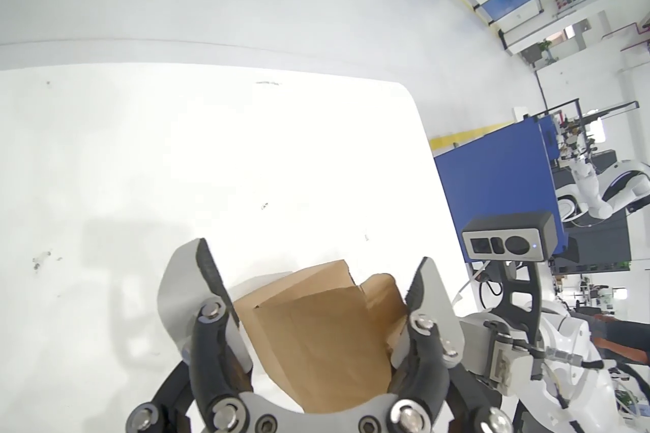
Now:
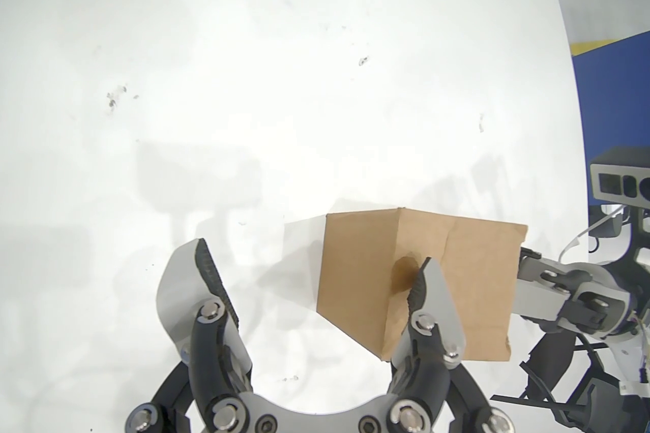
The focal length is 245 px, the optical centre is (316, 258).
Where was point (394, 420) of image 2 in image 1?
on the gripper
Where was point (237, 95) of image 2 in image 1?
[155, 246]
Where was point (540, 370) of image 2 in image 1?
hidden
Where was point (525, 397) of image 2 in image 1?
out of view
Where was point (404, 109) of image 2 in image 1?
[301, 235]
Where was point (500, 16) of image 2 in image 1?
[374, 153]
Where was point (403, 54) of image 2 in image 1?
[297, 195]
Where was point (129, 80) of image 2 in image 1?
[54, 245]
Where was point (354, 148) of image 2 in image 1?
[260, 271]
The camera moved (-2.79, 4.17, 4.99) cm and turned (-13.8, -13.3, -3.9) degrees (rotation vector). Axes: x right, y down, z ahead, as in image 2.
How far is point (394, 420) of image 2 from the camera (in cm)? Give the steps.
Same point in image 1: it moves with the camera, so can't triangulate
Depth: about 5.7 cm
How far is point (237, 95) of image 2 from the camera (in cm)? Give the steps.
Same point in image 1: (155, 246)
Lens distortion: small
Corrected for the turn = (155, 246) rotated by (13.8, 13.3, 3.9) degrees = (225, 181)
Parallax in y = 181 - 95 = 86 px
Pixels from centre = 181 - 258 = -77 px
Depth = (focal length * move down - pixels from centre * move ahead) / parallax = (245 * 4.17 - (-77) * 4.99) / 86 = (1021.65 - (-384.23)) / 86 = 1405.88 / 86 = 16.3 cm
